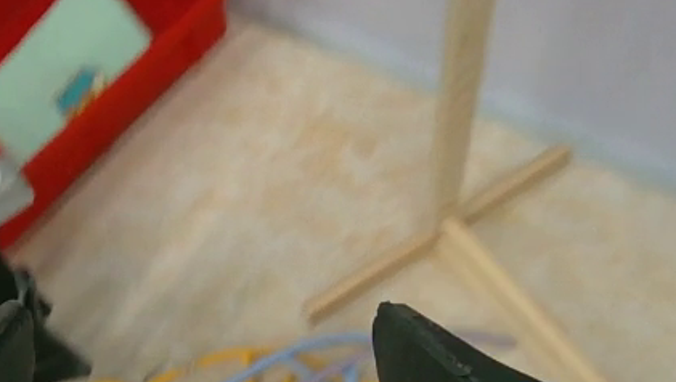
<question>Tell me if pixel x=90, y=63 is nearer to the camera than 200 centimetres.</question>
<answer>Yes</answer>
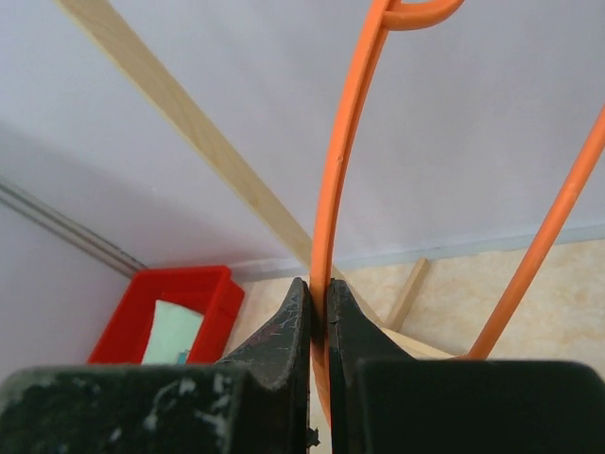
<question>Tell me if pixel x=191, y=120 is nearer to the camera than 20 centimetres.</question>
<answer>No</answer>
